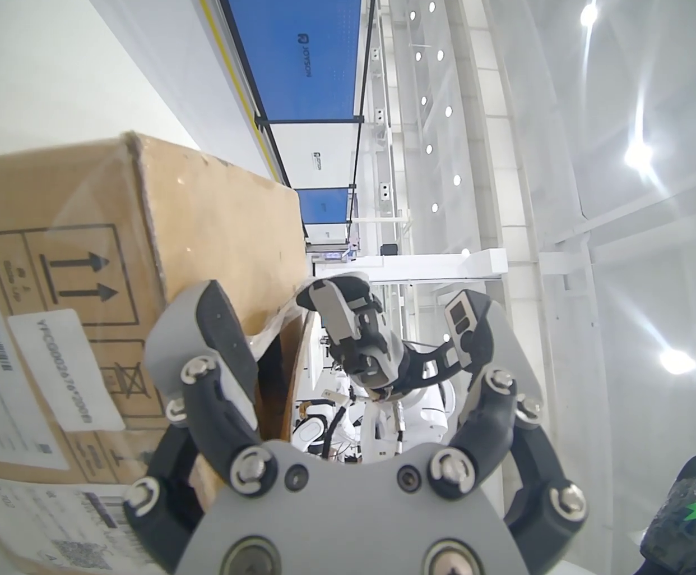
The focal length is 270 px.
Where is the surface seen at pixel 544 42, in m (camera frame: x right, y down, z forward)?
(3.523, -4.420, 4.308)

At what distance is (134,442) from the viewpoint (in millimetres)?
99

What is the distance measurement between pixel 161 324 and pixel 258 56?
9.314 feet

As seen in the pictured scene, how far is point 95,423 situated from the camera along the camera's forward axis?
9.6 cm

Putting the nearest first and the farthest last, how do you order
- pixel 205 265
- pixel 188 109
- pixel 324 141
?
1. pixel 205 265
2. pixel 188 109
3. pixel 324 141

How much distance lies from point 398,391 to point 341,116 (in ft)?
10.127

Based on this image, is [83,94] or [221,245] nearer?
[221,245]

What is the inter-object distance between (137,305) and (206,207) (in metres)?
0.052

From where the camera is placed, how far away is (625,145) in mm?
3325

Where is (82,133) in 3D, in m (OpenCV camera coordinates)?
(-0.229, -0.132, 0.217)

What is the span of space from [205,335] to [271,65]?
113.00 inches

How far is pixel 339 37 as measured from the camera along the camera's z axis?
1951 mm

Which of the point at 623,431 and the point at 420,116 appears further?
the point at 420,116

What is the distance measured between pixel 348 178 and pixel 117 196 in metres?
4.043

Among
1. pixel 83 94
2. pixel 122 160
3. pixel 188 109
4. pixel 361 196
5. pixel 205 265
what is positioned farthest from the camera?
pixel 361 196

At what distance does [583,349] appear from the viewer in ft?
13.978

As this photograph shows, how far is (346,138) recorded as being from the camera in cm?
303.4

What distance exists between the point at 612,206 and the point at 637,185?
0.427 m

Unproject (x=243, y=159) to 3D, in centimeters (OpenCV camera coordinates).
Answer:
(-95.5, -117.4, 243.0)

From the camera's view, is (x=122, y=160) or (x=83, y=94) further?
(x=83, y=94)

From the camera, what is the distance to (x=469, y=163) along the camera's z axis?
576.4 centimetres

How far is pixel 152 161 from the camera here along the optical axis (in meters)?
0.082

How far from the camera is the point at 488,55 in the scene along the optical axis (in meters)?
5.326
